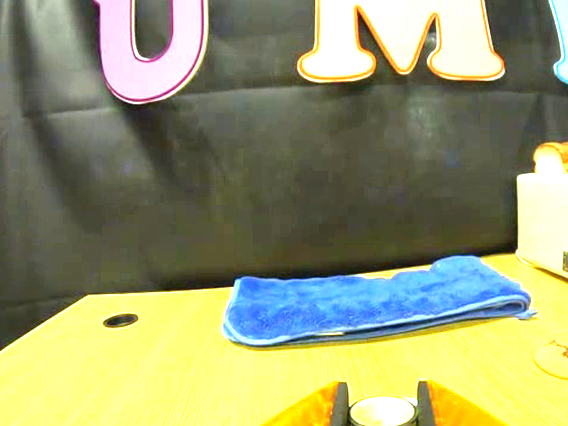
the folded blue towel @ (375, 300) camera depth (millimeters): 386
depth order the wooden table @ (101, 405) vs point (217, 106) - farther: point (217, 106)
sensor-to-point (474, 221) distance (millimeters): 575
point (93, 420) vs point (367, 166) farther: point (367, 166)
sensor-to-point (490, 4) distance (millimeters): 497
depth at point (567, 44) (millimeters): 482
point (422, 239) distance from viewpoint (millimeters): 588
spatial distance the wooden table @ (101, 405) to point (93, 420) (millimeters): 26
